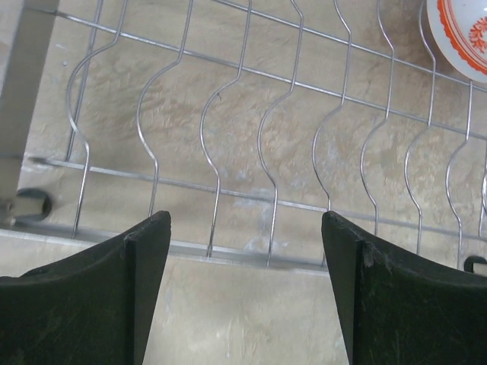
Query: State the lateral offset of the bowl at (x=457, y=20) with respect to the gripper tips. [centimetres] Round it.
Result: 15 centimetres to the right
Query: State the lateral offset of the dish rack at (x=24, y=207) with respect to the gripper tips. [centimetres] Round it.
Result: 13 centimetres to the left
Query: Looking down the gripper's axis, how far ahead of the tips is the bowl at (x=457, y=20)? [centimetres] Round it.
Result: 15 centimetres
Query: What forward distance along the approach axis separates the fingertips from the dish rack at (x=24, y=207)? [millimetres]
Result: 20 millimetres
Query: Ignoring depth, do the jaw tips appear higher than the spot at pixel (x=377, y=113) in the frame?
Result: no
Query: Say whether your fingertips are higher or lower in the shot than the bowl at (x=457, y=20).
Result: lower
